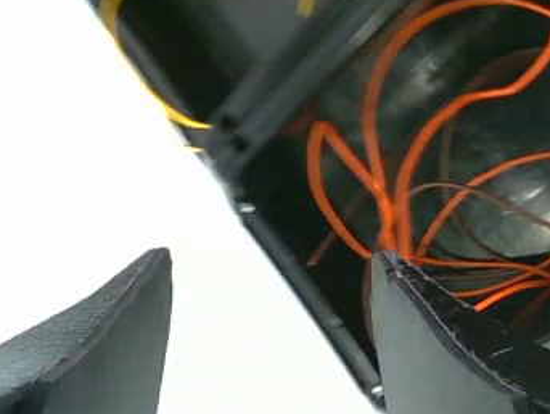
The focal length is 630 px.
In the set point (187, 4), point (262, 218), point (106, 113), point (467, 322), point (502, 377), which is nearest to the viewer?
point (502, 377)

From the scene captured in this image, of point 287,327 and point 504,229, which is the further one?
point 287,327

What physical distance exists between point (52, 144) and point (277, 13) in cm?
18.9

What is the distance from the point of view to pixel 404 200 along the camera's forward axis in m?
0.270

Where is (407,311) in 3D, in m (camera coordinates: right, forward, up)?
(0.022, 0.105, -0.017)

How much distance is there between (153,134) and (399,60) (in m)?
0.153

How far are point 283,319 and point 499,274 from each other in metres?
0.119

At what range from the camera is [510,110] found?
24.3 cm

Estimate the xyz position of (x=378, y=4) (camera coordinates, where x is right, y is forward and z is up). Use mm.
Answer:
(32, 193, 63)

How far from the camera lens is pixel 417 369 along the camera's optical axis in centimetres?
9.7

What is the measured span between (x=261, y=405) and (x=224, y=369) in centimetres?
2.9

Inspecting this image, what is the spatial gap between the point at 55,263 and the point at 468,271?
0.282m

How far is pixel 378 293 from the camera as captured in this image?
5.26 inches

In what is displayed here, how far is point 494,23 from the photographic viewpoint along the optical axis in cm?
23.9

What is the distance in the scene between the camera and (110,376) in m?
0.089

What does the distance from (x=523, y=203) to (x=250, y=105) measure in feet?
0.378

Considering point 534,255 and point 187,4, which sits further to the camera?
point 187,4

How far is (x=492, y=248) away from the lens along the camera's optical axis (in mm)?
257

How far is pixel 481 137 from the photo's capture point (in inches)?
9.89

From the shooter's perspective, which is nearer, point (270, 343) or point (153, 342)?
point (153, 342)

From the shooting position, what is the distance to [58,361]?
0.081 metres

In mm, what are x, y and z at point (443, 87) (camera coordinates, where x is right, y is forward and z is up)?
(69, 255, 49)

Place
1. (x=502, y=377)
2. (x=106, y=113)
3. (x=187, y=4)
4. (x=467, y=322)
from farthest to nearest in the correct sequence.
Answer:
(x=106, y=113)
(x=187, y=4)
(x=467, y=322)
(x=502, y=377)
